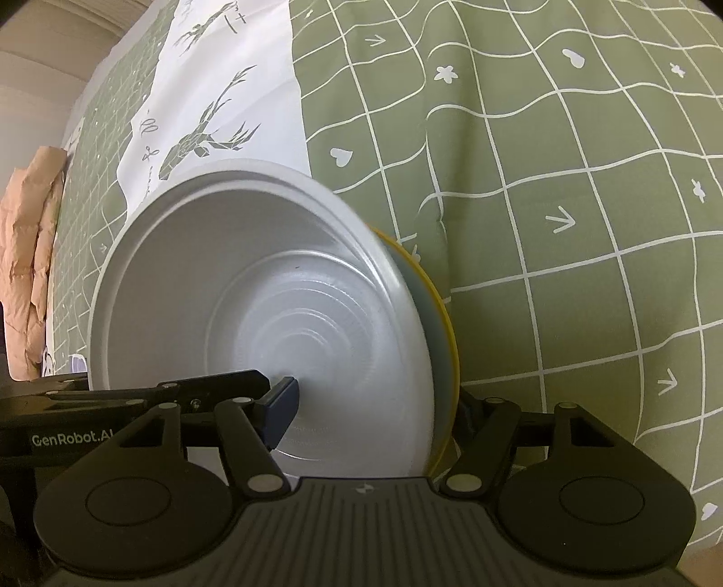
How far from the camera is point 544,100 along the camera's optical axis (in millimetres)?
147

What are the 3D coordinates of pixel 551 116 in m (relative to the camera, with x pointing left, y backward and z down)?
(-0.105, -0.146, -0.106)

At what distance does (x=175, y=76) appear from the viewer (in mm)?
308

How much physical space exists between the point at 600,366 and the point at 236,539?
15.8 cm

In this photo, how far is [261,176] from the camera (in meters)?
0.09

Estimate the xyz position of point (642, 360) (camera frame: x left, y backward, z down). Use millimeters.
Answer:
(-129, -115, 25)

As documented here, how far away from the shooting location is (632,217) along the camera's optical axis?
0.404 ft

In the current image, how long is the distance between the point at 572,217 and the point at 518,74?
9.5cm

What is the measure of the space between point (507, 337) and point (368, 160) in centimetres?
13.5

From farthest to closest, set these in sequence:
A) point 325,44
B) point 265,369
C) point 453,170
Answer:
point 325,44, point 453,170, point 265,369

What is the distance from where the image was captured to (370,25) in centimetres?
20.8

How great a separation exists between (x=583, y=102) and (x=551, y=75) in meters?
0.03

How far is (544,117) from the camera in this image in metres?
0.15

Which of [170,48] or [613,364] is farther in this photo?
[170,48]

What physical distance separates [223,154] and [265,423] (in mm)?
265

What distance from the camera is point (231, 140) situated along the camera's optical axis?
266mm

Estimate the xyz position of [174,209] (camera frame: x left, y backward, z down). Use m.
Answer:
(0.067, -0.104, -0.035)

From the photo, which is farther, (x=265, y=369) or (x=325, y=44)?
(x=325, y=44)

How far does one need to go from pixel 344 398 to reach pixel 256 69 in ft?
1.04

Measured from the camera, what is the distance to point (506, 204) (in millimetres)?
154

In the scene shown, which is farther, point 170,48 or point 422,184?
point 170,48

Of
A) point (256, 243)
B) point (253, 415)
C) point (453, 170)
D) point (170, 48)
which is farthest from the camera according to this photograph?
point (170, 48)

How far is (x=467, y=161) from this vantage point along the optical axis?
0.530 ft
